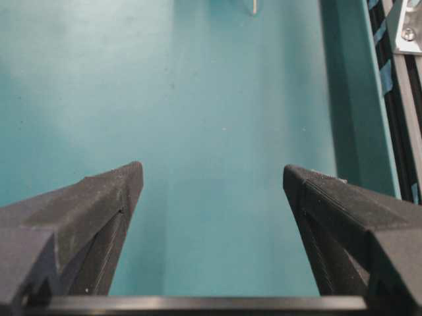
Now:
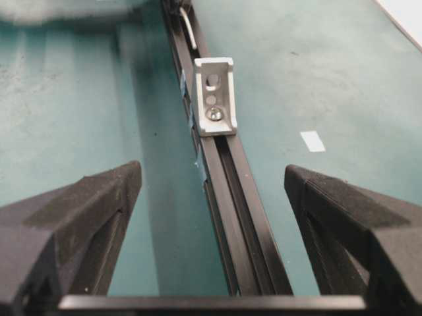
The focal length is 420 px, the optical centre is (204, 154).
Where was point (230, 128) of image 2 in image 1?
[420, 50]
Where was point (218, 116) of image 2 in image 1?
[410, 37]
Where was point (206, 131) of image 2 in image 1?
[400, 49]
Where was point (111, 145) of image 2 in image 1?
[297, 43]
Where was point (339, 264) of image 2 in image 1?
on the gripper
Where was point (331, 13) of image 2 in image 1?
out of view
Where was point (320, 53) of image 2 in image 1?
out of view
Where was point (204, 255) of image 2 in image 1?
[373, 149]
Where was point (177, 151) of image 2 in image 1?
[354, 56]
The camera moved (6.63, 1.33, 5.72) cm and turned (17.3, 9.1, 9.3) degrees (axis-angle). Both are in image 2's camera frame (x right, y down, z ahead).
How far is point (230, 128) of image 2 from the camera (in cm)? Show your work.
Same point in image 1: (420, 50)
Lens distortion: small
Corrected for the turn = (420, 50) rotated by (-17.3, -9.1, -9.3) degrees = (328, 156)
Disparity in x = 328 - 230 = 98 px
Pixels from centre = 328 - 204 = 124 px
Depth = (focal length · move right - pixels from centre · move ahead) / disparity = (420 · 6.63 - 124 · 5.72) / 98 = (2784.6 - 709.28) / 98 = 2075.32 / 98 = 21.2 cm
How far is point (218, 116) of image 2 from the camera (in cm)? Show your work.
Same point in image 1: (410, 37)
Lens distortion: small
Corrected for the turn = (410, 37) rotated by (-17.3, -9.1, -9.3) degrees = (316, 146)
Disparity in x = 316 - 218 = 98 px
Pixels from centre = 316 - 204 = 112 px
Depth = (focal length · move right - pixels from centre · move ahead) / disparity = (420 · 6.63 - 112 · 5.72) / 98 = (2784.6 - 640.64) / 98 = 2143.96 / 98 = 21.9 cm
